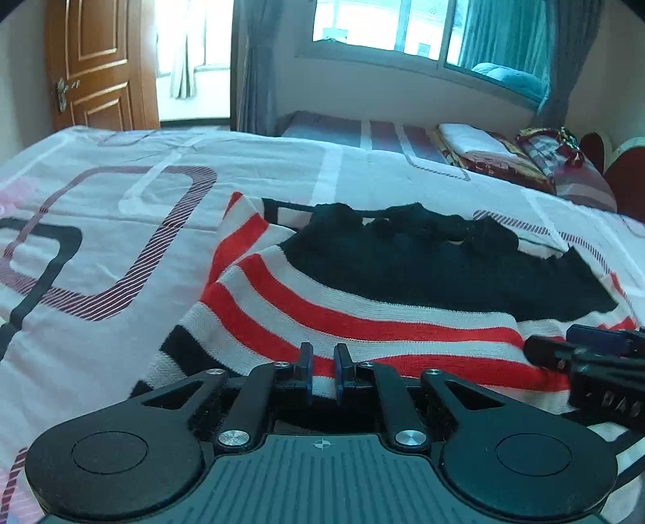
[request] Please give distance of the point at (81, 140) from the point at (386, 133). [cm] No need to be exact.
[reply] 149 cm
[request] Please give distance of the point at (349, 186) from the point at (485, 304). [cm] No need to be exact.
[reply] 22 cm
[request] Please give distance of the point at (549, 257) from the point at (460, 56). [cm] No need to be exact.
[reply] 323 cm
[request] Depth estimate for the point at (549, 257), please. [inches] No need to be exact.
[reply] 11 in
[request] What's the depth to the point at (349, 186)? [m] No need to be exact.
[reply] 0.36 m
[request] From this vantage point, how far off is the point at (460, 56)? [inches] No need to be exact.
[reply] 89 in
